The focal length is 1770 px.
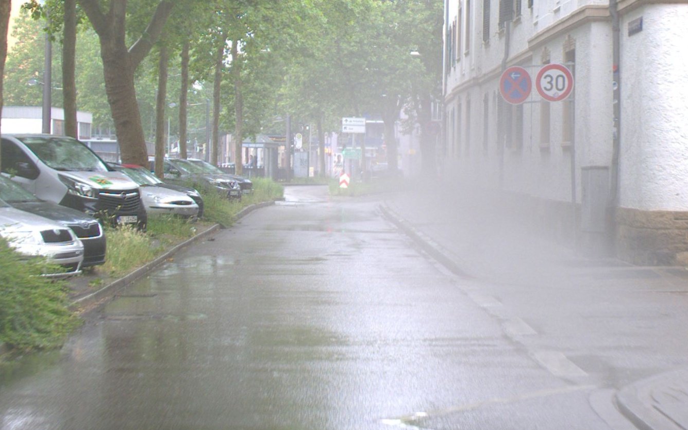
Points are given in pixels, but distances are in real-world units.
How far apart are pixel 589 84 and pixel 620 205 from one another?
6.47ft

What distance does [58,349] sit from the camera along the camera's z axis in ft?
47.2

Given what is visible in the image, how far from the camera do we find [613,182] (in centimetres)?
2637

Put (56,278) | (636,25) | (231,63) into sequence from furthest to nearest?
1. (231,63)
2. (636,25)
3. (56,278)

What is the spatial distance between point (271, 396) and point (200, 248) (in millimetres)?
20440

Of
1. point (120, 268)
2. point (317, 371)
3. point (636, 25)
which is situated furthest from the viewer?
point (636, 25)

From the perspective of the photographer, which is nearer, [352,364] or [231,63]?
[352,364]

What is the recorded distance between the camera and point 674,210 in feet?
79.0

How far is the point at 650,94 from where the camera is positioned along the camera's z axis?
25.1 m

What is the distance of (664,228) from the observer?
79.1ft

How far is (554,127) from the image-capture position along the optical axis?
3365cm

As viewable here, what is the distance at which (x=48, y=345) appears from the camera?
14.4 m

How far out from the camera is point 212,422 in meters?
10.3

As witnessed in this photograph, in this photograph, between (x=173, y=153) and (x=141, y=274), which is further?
(x=173, y=153)

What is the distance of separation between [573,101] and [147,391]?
16336mm

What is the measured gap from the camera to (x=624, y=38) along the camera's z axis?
1064 inches

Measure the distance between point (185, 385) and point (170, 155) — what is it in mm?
41484

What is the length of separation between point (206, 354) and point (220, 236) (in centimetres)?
2267

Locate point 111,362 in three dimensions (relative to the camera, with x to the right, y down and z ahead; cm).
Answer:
(-177, 111, 1345)

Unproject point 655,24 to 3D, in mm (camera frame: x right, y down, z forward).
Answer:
(4333, -2632, 24486)

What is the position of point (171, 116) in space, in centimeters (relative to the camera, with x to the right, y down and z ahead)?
(-522, -297, 5340)

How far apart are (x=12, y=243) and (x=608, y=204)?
12.7 meters

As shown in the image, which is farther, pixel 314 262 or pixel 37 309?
pixel 314 262
